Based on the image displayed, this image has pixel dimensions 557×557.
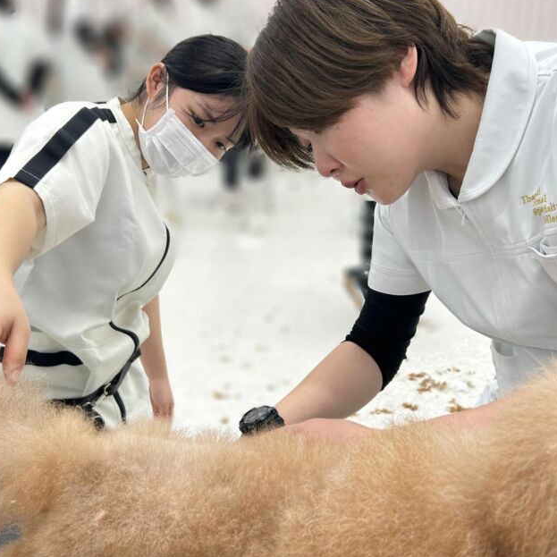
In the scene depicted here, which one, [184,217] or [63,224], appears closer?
[63,224]

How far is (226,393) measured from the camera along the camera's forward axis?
6.42 ft

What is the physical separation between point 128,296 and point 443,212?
0.52 m

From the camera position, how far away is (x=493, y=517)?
35 cm

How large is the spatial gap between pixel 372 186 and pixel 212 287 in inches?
92.2

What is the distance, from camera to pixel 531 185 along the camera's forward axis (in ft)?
2.19

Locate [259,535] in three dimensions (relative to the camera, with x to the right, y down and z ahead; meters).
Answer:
(-0.01, 0.17, 0.42)

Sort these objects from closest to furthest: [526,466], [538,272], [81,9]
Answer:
[526,466] < [538,272] < [81,9]

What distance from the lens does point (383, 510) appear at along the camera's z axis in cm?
37

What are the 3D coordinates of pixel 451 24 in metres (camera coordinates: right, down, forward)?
(0.19, -0.28, 0.67)

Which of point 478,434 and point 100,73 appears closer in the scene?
point 478,434

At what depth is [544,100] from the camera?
0.66 metres

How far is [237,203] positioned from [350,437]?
3.57 metres

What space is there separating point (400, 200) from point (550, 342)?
0.84 ft

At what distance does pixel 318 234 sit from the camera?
3.64 meters

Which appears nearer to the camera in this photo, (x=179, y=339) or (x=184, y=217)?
(x=179, y=339)

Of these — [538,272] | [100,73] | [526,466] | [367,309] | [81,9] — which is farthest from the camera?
[81,9]

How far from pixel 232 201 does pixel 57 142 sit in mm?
3314

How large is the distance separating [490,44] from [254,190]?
3562 millimetres

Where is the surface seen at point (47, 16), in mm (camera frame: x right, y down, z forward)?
(-865, -983, 2290)

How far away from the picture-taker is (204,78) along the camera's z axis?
876mm

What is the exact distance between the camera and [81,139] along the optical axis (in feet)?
2.65

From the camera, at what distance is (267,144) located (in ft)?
2.35
